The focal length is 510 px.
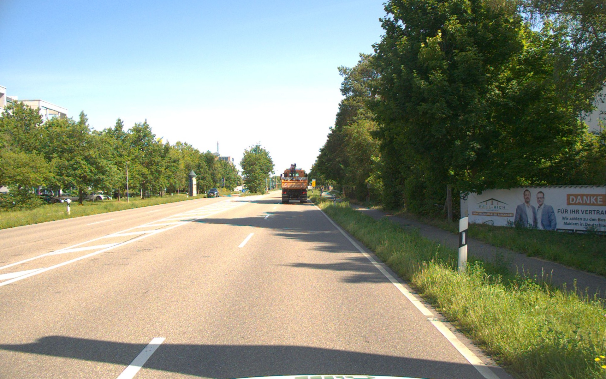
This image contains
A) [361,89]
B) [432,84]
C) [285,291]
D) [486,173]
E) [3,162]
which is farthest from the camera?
[361,89]

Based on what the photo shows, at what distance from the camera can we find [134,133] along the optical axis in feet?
245

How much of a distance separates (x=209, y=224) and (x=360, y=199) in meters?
27.8

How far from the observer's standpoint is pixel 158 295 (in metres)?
7.17

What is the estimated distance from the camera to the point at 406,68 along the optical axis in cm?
1885

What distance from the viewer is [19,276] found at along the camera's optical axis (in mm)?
8817

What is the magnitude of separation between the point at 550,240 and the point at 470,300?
7808 mm

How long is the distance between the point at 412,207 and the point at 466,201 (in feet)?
14.2

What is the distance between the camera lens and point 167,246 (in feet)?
43.0

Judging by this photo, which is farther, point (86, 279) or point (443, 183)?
point (443, 183)

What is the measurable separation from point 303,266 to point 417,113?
34.9 ft

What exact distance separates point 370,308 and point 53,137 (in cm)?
6018

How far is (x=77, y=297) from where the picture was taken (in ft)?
22.8

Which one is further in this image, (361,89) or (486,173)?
(361,89)

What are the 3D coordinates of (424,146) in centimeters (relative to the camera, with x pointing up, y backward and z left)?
(150, -2005, -457)

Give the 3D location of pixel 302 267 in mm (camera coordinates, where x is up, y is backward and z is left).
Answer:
(-1476, -9756, 105)

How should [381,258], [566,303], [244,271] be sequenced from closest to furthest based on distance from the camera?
[566,303]
[244,271]
[381,258]

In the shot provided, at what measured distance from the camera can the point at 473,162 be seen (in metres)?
19.4

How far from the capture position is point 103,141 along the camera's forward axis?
5890 cm

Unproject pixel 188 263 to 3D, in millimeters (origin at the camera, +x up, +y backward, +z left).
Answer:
(-1466, -10185, 2388)

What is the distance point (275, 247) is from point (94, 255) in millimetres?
4208

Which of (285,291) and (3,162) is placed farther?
(3,162)

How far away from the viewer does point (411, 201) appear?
2594 centimetres
